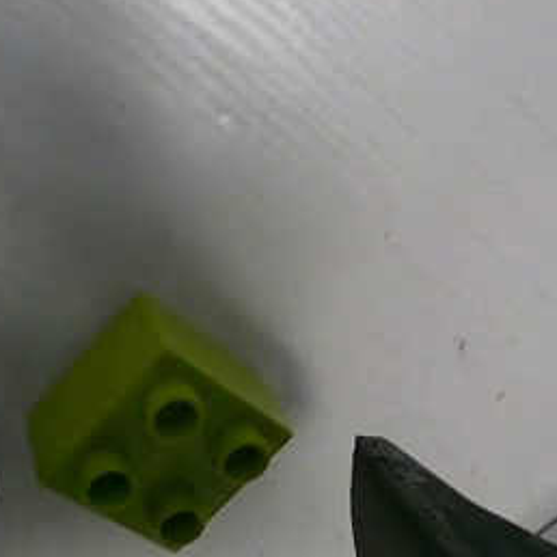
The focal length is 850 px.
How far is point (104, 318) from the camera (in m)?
0.144
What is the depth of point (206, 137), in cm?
13.3
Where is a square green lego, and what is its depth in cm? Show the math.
Pixel: (156, 426)
Edges: (88, 506), (226, 352)
Apparent span = sqrt((226 - 88)^2 + (506 - 352)^2) = 207 px
Real span: about 3.5 cm
Depth = focal length * real span / apparent span = 850 * 3.5 / 207 = 14.4 cm
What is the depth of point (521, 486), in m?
0.198
